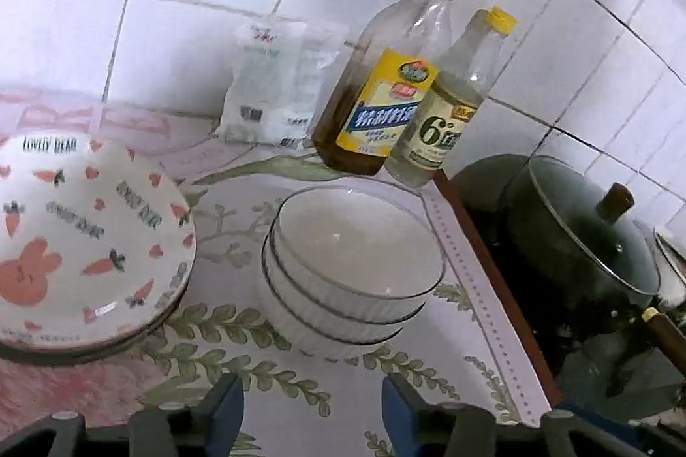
### Can you estimate how wide the white bowl @ [358, 252] actually is? I need it in inches.
4.4 in

### If I'm looking through this camera, how far away is the bottle @ [459, 89]? I need it in inches.
19.8 in

### How far are the bottle @ [459, 89] and the white bowl @ [358, 252] from each other? I need it in inches.
12.0 in

